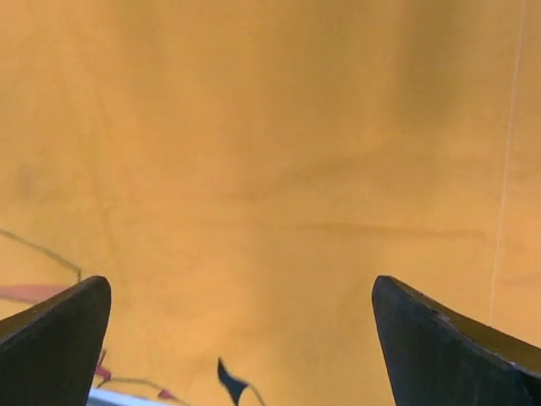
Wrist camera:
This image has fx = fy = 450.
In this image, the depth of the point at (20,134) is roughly 289 mm.
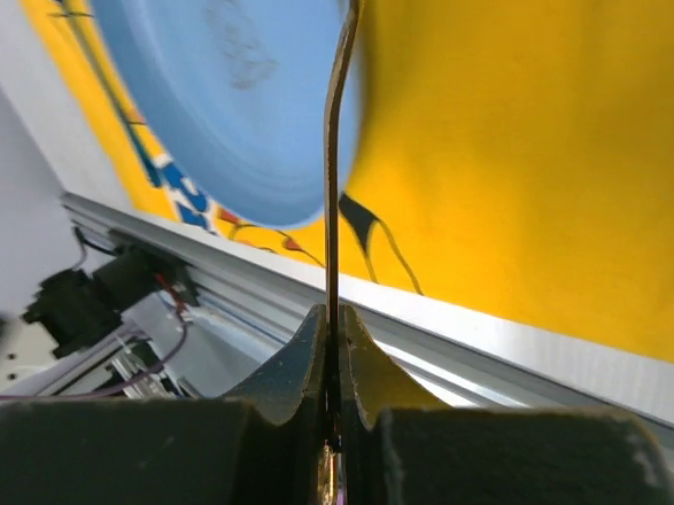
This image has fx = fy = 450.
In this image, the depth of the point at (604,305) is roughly 176 mm.
